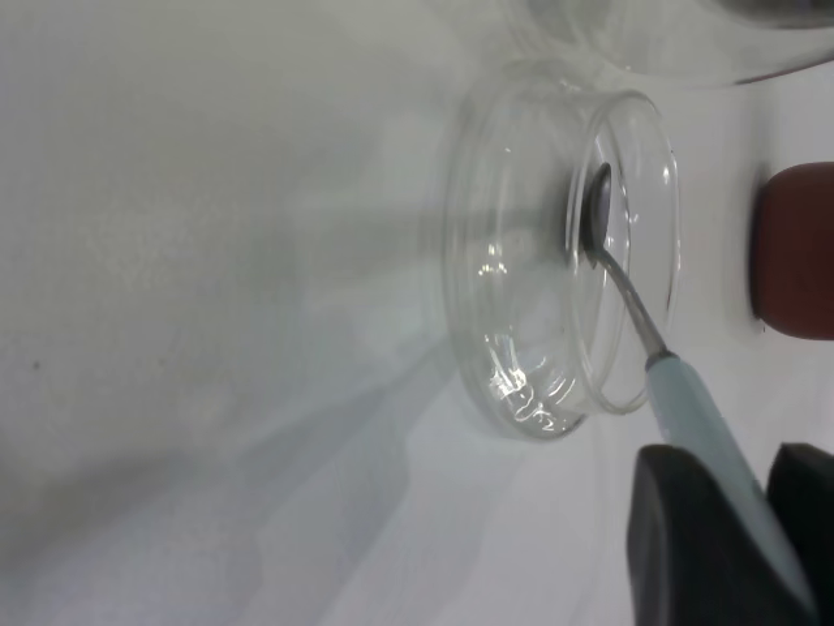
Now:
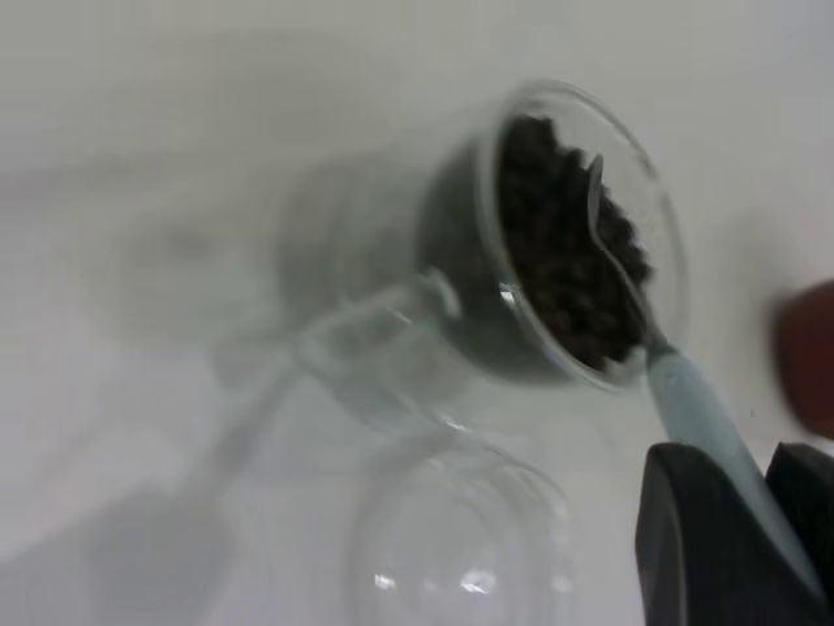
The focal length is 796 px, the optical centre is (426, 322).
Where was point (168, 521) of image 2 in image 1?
out of view
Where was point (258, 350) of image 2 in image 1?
out of view
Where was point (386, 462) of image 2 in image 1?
[494, 55]
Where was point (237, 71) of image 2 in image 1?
out of view
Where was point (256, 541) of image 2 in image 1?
[354, 35]
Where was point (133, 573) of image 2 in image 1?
out of view
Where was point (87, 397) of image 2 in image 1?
out of view
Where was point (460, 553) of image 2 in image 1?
[529, 224]
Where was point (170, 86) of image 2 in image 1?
out of view
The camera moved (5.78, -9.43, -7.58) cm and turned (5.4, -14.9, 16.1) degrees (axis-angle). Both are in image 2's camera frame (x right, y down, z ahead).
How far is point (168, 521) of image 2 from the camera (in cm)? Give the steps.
In image 1: out of view, so can't triangulate
Estimated depth ≈ 20.2 cm
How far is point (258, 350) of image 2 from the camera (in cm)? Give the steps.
In image 1: out of view, so can't triangulate
Estimated depth ≈ 22.9 cm
